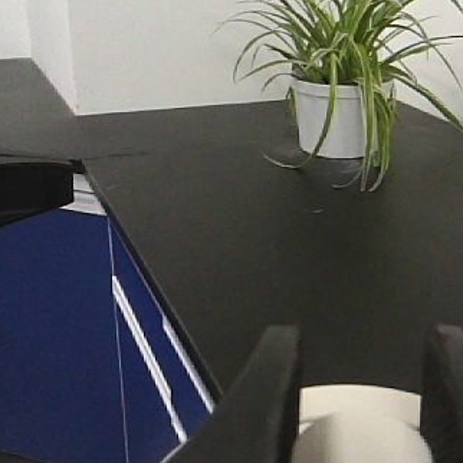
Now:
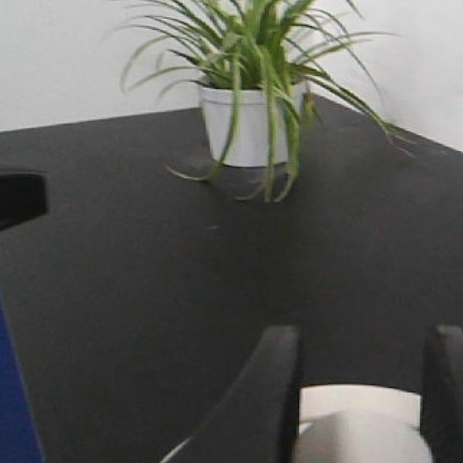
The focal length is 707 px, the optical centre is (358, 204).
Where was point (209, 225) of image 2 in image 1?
[314, 209]
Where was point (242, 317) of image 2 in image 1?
[363, 292]
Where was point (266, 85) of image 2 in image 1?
[365, 81]
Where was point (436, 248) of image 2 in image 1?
out of view
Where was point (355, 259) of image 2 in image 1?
[454, 247]
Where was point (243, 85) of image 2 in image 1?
[339, 80]
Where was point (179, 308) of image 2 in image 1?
[304, 281]
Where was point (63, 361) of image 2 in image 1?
[214, 321]
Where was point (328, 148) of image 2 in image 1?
[407, 145]
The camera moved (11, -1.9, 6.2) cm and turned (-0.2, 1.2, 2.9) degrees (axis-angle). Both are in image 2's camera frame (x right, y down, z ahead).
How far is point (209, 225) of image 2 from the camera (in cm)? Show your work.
Same point in image 1: (314, 209)
Lens distortion: small
With the camera's turn undone = (314, 209) rotated by (0.2, -1.2, -2.9) degrees = (299, 209)
Disparity in x = 299 - 209 = 90 px
Pixels from centre = 299 - 358 = -59 px
Depth = (focal length * move right - pixels from centre * move ahead) / disparity = (707 * 11 - (-59) * 6.2) / 90 = (7777 - (-365.8)) / 90 = 8142.8 / 90 = 90.5 cm
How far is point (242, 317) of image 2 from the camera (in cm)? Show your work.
Same point in image 1: (363, 292)
Lens distortion: small
With the camera's turn undone = (363, 292) rotated by (0.2, -1.2, -2.9) degrees = (353, 290)
Disparity in x = 353 - 242 = 111 px
Pixels from centre = 353 - 358 = -5 px
Depth = (focal length * move right - pixels from centre * move ahead) / disparity = (707 * 11 - (-5) * 6.2) / 111 = (7777 - (-31)) / 111 = 7808 / 111 = 70.3 cm
